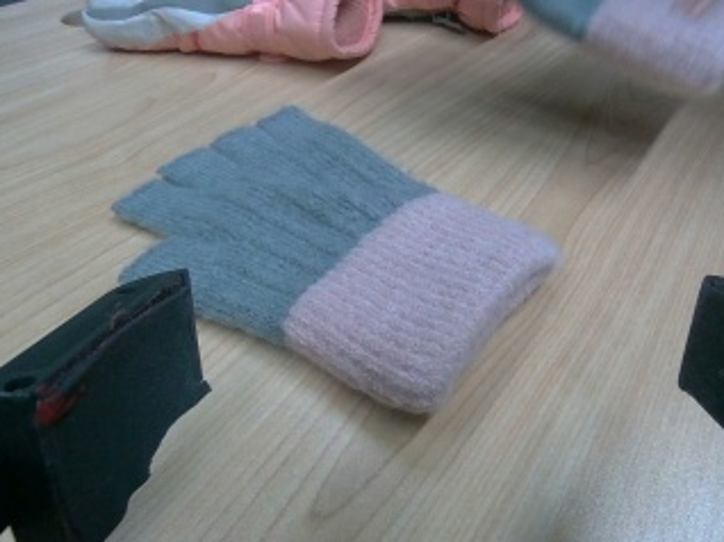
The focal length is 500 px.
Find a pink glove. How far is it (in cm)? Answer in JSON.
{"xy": [301, 28], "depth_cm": 27.7}
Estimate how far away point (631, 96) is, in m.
0.273
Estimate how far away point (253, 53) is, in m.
0.319
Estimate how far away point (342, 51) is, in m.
0.286
